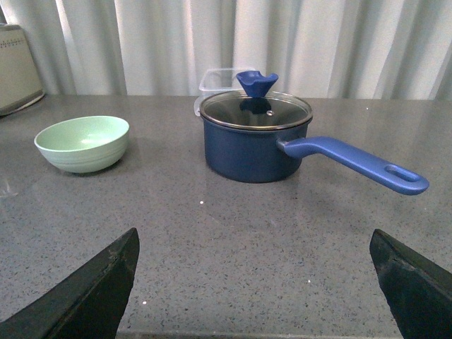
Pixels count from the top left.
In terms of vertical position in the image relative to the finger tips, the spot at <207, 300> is further down.
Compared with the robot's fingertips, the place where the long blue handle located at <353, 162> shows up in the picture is higher.
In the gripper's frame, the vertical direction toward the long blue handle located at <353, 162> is down.
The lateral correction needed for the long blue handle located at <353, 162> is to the right.
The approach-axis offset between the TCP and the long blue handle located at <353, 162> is 0.170 m.
